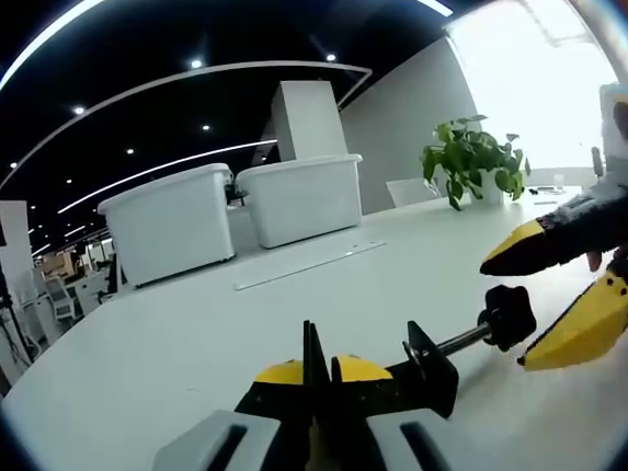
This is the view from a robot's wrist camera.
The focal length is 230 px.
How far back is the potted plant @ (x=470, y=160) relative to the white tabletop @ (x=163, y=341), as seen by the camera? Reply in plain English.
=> by 14.3 inches
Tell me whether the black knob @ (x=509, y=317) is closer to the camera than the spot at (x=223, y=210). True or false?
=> True.
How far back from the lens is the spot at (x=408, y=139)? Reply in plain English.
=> It's about 108.3 inches away.
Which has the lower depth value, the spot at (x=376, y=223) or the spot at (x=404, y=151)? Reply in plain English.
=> The spot at (x=376, y=223) is nearer the lens.
